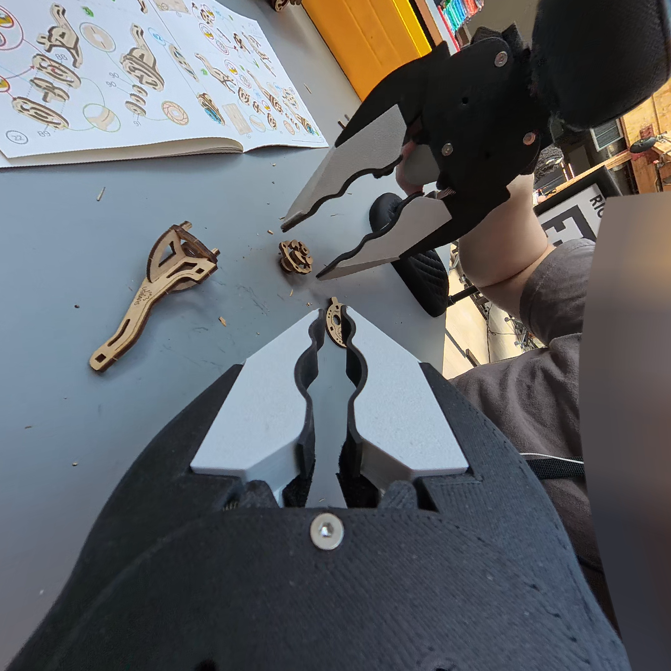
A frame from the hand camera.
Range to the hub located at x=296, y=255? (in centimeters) Its depth is about 21.9 cm.
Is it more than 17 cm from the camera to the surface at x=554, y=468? yes
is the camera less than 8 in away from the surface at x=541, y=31 yes
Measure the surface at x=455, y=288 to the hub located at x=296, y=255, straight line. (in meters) About 2.937 m.
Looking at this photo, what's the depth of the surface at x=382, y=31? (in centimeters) I'd estimate 40.3 cm.
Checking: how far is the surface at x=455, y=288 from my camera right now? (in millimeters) Maybe 2847 mm.
